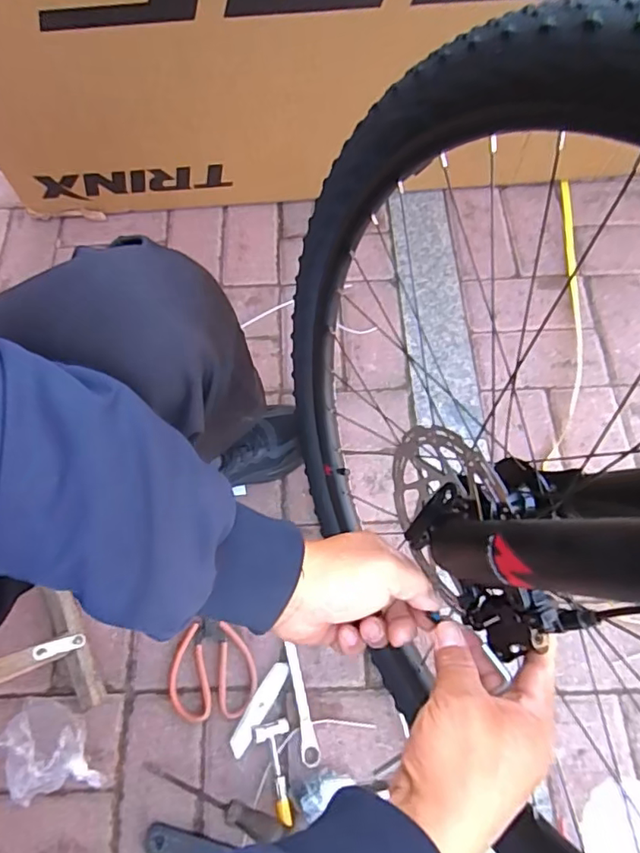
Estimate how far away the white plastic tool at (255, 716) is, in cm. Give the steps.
Edges: (285, 663), (232, 753)
Real size parallel to the image plane ≈ 13.1 cm
Apparent size = √((285 − 232)² + (753 − 663)²) = 104 px
Focal length ≈ 550 px
Distance from the camera = focal length × real size ÷ apparent size = 550 × 13.1 ÷ 104 = 69.3 cm
